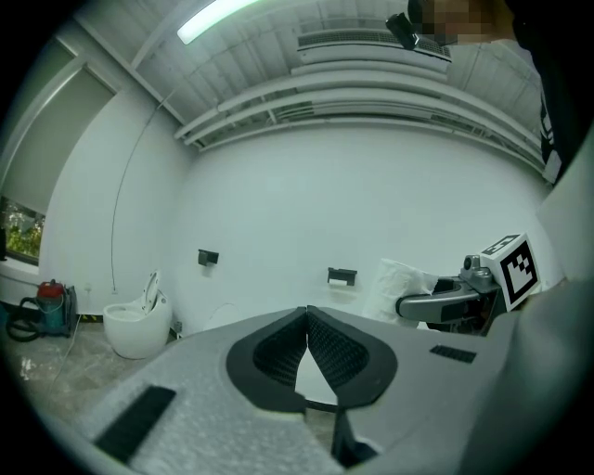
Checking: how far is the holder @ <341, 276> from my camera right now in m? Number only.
0.86
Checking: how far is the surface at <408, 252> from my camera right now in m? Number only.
0.79
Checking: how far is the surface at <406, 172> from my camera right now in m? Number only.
0.93
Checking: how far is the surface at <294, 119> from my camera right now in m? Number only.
1.30
